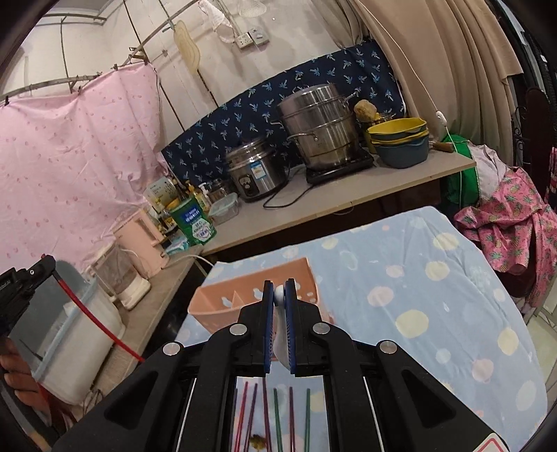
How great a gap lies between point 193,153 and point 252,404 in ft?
4.264

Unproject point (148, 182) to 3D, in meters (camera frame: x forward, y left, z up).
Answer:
(1.106, 0.795, 0.312)

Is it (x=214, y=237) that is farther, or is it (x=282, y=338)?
(x=214, y=237)

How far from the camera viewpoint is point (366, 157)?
758 mm

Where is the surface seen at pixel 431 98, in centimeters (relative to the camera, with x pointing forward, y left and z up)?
(68.9, -72.7, 65.2)

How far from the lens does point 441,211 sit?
0.702m

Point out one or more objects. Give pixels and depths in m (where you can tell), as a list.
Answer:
- pink holder (223, 306)
- blue dotted cloth (435, 296): 0.278 m
- white spoon (280, 334): 0.111 m

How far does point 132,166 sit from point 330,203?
1.069 meters

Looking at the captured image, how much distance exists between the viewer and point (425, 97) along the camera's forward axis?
0.704 metres

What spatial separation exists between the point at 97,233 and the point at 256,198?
0.766 meters

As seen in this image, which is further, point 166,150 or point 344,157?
point 166,150

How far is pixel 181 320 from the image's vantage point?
2.341 feet

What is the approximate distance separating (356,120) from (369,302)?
0.825 meters

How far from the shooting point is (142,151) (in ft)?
3.294

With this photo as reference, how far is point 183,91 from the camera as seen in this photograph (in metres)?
1.053

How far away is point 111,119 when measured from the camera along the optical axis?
79.0 cm

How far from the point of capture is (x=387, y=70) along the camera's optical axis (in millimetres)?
732

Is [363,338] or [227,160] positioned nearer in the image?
[363,338]
